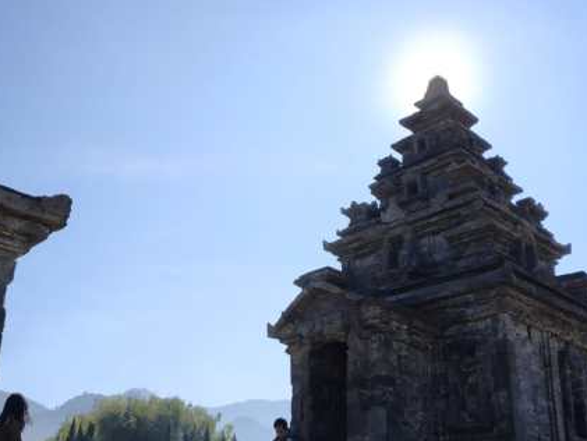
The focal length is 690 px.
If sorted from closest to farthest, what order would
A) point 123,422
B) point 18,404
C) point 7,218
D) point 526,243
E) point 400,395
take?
point 7,218 < point 18,404 < point 400,395 < point 526,243 < point 123,422

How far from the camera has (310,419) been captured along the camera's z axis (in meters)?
16.3

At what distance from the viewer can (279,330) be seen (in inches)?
678

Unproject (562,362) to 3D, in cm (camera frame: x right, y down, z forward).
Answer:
(643, 342, 1705)

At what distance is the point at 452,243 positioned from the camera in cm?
1814

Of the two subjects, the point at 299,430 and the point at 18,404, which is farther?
the point at 299,430

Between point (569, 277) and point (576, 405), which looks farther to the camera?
point (569, 277)

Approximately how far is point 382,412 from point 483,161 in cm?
949

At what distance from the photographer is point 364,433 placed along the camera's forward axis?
14238 mm

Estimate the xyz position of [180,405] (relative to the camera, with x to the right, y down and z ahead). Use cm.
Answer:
(-1019, 1672, 6118)

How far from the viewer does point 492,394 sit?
1495 cm

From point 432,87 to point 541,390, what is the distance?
10.5 meters

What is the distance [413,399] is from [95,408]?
5057 cm

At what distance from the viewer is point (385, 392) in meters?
14.6

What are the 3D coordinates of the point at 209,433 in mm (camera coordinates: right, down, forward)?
(-7469, 19071, 60629)

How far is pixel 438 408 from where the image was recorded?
15.7 m

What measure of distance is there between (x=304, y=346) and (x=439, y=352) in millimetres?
3122

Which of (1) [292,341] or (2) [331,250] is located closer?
(1) [292,341]

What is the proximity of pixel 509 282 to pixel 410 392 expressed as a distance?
3166 millimetres

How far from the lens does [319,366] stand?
16.8 meters

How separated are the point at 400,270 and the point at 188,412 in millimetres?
47608

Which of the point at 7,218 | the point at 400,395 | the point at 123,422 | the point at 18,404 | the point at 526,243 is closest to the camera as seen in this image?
the point at 7,218

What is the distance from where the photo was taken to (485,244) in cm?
1749
